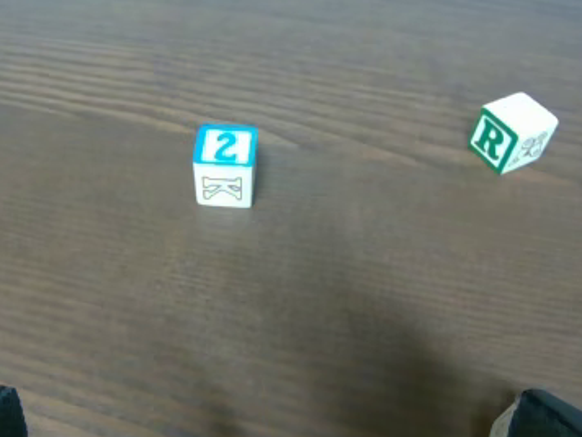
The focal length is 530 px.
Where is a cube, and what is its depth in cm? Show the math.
Position in the image: (228, 141)
Endpoints: (221, 204), (227, 124)
Size in the image = √((227 − 221)² + (204 − 124)²) = 80 px
True size ≈ 4.1 cm
Distance from the camera = focal length × true size ÷ size in the image = 530 × 4.1 ÷ 80 = 27.2 cm
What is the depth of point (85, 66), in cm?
35.4
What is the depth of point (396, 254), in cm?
26.3
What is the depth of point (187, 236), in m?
0.267
